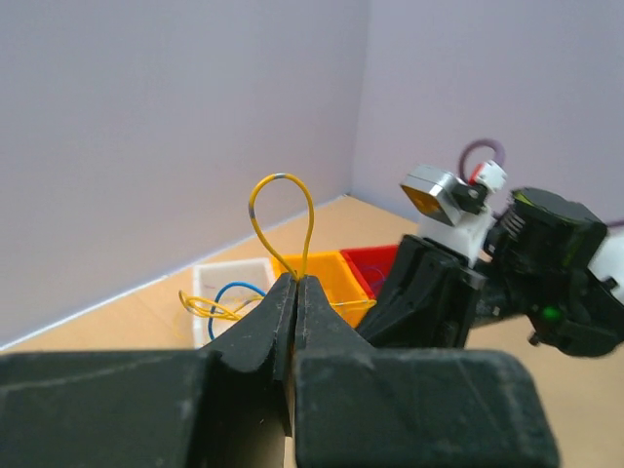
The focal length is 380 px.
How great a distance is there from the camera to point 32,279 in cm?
53.5

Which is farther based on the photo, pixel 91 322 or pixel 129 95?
pixel 91 322

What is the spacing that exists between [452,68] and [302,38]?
0.310 m

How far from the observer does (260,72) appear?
0.690m

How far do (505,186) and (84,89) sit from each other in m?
0.757

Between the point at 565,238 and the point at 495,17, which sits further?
the point at 495,17

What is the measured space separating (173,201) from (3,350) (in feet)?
1.050

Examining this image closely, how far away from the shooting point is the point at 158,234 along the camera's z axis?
66.0 centimetres

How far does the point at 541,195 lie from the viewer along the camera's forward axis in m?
0.319

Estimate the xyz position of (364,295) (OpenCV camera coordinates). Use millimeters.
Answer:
(72, 82, 556)

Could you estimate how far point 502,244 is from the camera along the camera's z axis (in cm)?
31.5

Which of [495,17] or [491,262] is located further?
[495,17]

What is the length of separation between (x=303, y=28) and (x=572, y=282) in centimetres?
64.7

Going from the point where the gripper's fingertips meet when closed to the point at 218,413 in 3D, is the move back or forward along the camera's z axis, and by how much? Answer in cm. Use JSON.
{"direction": "back", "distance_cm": 10.8}

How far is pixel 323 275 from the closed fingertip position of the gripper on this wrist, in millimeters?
509

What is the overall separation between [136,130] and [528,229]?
53.2 centimetres

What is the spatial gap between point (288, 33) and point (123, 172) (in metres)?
0.389

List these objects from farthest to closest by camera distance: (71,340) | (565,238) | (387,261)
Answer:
(387,261)
(71,340)
(565,238)

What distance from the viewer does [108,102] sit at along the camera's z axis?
0.521 metres

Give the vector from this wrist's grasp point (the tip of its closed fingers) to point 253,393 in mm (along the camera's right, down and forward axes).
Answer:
(-2, 2, -103)

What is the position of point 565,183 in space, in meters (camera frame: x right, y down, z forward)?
(0.470, -0.104, 0.708)

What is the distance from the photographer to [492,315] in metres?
0.316

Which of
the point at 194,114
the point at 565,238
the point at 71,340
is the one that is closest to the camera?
the point at 565,238

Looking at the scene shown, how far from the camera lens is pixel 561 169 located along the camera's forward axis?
2.307ft

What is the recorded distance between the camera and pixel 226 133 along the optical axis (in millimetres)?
686

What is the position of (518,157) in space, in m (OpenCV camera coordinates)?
(0.401, -0.161, 0.746)

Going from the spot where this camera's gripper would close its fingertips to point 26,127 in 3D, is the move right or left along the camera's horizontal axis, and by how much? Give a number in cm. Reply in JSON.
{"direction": "left", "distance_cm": 34.8}
